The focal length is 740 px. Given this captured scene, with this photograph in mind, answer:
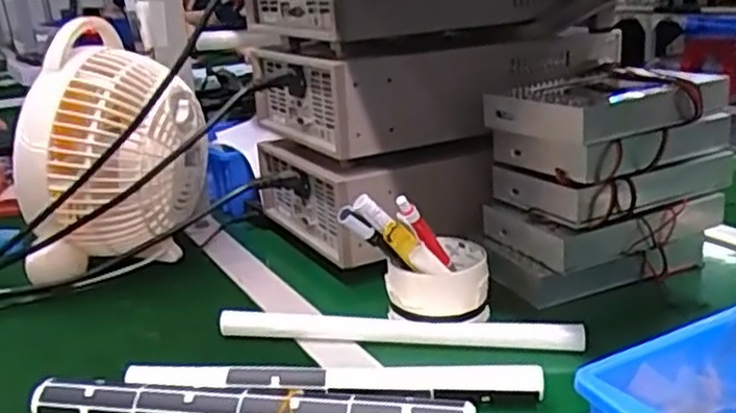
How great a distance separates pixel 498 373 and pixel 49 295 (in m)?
0.439

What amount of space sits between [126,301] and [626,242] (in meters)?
0.468

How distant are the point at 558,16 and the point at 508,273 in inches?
10.94

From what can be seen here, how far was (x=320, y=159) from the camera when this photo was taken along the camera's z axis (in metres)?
0.744

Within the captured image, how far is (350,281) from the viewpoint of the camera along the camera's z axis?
739mm

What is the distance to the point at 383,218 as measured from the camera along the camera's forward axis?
60.6 cm

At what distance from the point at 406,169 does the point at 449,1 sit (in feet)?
0.609

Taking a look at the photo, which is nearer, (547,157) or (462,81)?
(547,157)

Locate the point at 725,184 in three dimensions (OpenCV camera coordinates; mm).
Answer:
(347, -21, 717)

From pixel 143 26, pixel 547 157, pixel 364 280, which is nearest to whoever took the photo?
pixel 547 157

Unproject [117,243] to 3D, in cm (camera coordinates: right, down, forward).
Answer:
(-24.8, 3.7, 73.5)

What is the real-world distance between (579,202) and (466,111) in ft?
0.525

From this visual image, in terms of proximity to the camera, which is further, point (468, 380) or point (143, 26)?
point (143, 26)

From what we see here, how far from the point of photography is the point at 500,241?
0.712 m

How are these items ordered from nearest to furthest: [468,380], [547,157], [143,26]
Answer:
[468,380] < [547,157] < [143,26]

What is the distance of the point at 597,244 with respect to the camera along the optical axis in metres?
0.646

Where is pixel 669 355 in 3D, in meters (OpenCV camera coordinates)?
(0.135, 0.067, 0.331)

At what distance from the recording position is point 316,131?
72.9 cm

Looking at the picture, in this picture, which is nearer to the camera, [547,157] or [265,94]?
[547,157]

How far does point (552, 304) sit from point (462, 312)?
3.97 inches

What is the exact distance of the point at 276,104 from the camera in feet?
2.612

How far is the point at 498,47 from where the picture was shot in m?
0.738

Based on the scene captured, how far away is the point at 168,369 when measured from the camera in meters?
0.528
